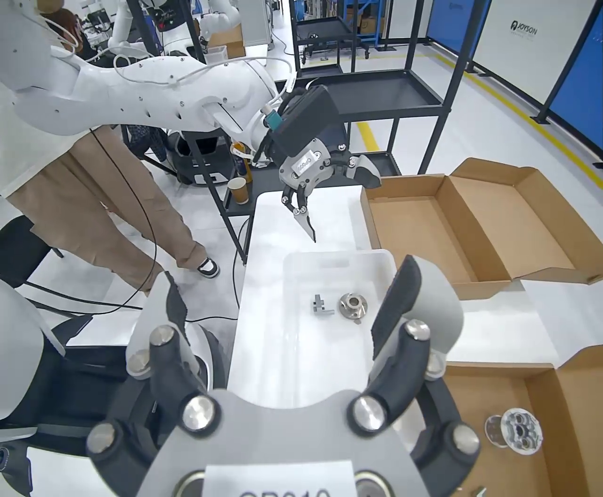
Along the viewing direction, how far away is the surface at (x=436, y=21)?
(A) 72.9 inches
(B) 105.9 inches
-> B
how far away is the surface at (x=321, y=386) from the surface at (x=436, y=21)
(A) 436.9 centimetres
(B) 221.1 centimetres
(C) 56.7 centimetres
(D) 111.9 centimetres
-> A
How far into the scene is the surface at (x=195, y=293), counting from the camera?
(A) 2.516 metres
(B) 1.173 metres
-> B
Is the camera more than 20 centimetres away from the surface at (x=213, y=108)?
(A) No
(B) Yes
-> B
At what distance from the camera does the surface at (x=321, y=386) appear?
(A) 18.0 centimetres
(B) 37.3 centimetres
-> B
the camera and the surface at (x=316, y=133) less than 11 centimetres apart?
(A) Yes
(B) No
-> B
